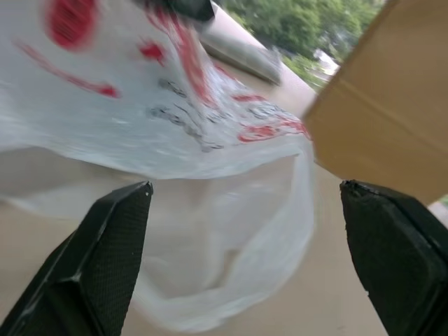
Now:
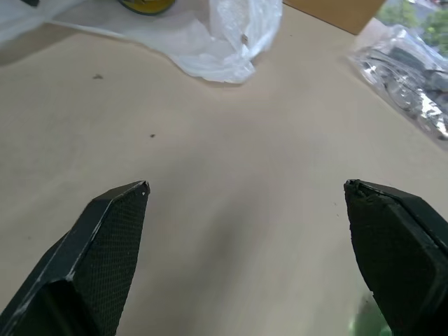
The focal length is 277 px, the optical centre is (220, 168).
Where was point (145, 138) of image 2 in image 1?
out of view
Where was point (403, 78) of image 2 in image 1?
out of view
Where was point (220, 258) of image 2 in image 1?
out of view
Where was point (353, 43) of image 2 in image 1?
hidden
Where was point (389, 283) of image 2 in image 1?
on the gripper
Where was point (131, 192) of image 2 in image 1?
on the gripper
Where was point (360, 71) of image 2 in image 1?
hidden
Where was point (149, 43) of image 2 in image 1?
hidden
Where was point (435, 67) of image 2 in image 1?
out of view
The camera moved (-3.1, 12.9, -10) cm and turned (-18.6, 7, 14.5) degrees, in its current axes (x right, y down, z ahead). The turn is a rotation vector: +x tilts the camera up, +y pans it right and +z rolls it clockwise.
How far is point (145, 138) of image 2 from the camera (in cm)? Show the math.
Same point in image 1: out of view, so can't triangulate
Depth by eye ≈ 22.4 cm
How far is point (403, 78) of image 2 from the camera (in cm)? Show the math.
Same point in image 1: out of view, so can't triangulate
Depth by eye ≈ 37.1 cm
